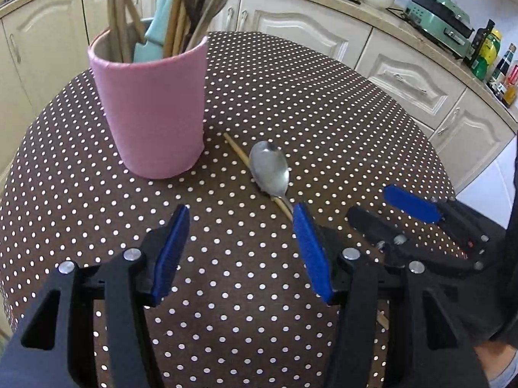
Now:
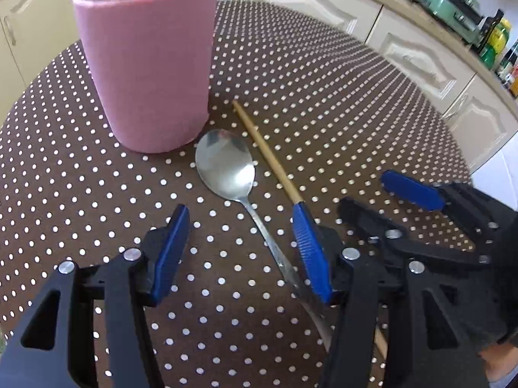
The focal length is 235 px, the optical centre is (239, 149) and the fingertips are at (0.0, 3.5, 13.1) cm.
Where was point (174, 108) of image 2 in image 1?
[175, 143]
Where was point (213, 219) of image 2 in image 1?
[206, 233]
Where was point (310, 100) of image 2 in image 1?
[297, 129]
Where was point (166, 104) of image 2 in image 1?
[169, 139]
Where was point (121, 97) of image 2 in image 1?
[130, 135]
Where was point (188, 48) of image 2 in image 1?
[184, 98]
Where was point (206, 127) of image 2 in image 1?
[201, 157]
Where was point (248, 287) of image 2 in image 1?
[235, 289]
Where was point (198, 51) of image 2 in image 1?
[192, 99]
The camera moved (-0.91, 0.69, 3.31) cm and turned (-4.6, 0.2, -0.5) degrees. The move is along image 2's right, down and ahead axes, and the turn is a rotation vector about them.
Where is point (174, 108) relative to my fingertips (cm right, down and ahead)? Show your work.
Match in image 1: (175, 143)
Lens distortion: too large to triangulate
Depth by eye ≈ 13.9 cm
Right of the camera ≈ -4.0 cm
Down from the camera ≈ -2.5 cm
From the fingertips = (right, down, depth) - fingertips = (-4.0, -2.5, 13.9) - (0.0, 3.5, 13.1) = (-4.0, -6.0, 0.8) cm
If I closed now, would that point be between the fingertips? no
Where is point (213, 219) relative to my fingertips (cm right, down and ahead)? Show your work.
Match in image 1: (206, 233)
Lens distortion: small
With the camera's turn undone = (206, 233) rotated by (4.6, -0.2, 0.5) degrees = (205, 212)
Parallax in x = 205 - 213 = -8 px, too small to triangulate
Depth by eye ≈ 14.7 cm
Right of the camera = (x - centre x) · depth / focal length = (213 - 239) · 14.7 / 235 = -1.6 cm
Down from the camera = (y - centre y) · depth / focal length = (219 - 149) · 14.7 / 235 = 4.4 cm
From the fingertips = (right, down, depth) - fingertips = (-1.6, 4.4, 14.7) - (0.0, 3.5, 13.1) = (-1.6, 0.9, 1.6) cm
If I closed now, would that point be between the fingertips? maybe
